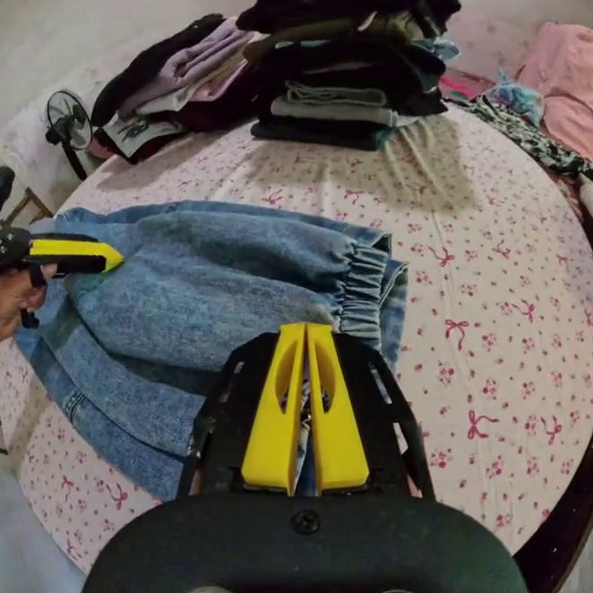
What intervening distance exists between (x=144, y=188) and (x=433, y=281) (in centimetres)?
64.1

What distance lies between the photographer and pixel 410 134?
48.9 cm

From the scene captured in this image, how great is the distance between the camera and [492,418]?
0.613 ft

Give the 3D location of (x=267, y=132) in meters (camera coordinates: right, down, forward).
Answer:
(-0.068, -0.381, 0.521)

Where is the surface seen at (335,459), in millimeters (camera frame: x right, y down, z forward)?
(11, 44, 59)

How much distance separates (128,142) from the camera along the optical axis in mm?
574

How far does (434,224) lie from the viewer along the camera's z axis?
1.083 ft

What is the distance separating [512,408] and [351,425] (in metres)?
0.254

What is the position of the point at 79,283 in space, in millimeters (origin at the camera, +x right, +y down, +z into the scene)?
(-302, -29, 277)

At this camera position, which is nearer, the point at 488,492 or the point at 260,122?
the point at 488,492

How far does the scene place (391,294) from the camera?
0.258m

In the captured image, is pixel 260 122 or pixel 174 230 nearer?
pixel 174 230

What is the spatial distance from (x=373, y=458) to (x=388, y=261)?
21.8 cm

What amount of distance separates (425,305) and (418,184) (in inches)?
9.64

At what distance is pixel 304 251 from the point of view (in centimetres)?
25.1

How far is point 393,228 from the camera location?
0.333m

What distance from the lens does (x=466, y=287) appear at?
26.9cm

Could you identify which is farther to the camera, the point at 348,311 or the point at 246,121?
the point at 246,121

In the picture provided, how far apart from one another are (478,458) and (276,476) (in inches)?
9.47

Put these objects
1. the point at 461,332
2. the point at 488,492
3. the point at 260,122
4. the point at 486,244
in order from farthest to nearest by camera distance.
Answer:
the point at 260,122
the point at 486,244
the point at 461,332
the point at 488,492

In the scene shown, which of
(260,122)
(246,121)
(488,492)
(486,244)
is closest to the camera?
(488,492)

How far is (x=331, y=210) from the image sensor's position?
0.369 m

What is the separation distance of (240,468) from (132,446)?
8.76 inches
